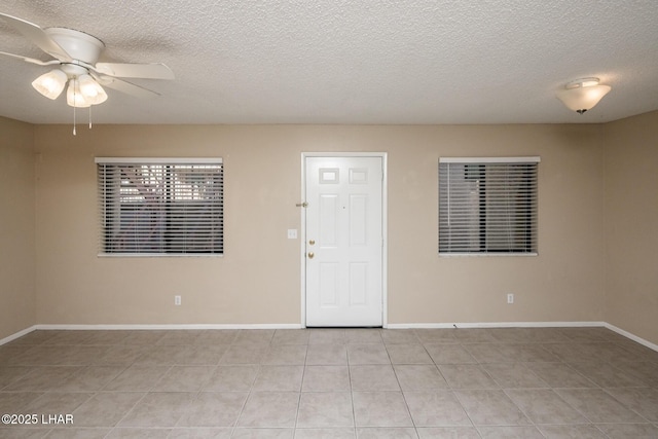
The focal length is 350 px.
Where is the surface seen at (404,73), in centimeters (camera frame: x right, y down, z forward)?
(55, -106, 254)

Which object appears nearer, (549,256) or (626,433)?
(626,433)

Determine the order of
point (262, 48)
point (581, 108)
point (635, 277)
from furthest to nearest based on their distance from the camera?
point (635, 277) → point (581, 108) → point (262, 48)

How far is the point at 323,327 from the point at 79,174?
3.37m

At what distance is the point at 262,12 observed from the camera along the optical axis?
1758 mm

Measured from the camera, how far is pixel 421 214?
4.14m

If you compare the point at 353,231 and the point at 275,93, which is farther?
the point at 353,231

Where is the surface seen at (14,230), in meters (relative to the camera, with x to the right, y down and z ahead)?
(-3.45, 0.12, 3.85)

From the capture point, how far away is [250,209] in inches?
162

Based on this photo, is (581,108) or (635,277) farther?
(635,277)

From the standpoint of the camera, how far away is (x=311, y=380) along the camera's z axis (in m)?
2.91

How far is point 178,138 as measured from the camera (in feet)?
13.5

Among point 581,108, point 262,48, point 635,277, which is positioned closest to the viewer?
point 262,48

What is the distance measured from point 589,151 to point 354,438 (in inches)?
161

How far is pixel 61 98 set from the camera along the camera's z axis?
309cm

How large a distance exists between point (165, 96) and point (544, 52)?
2931mm

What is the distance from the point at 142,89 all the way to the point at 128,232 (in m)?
2.43

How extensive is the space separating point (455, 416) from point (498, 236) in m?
2.39

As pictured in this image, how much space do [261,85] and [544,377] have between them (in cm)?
335

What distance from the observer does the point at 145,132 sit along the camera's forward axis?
410 centimetres

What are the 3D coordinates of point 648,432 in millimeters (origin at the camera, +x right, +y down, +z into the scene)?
(2027, 1351, 2227)

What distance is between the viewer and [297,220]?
4.12 metres

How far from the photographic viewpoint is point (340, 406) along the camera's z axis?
2.53m
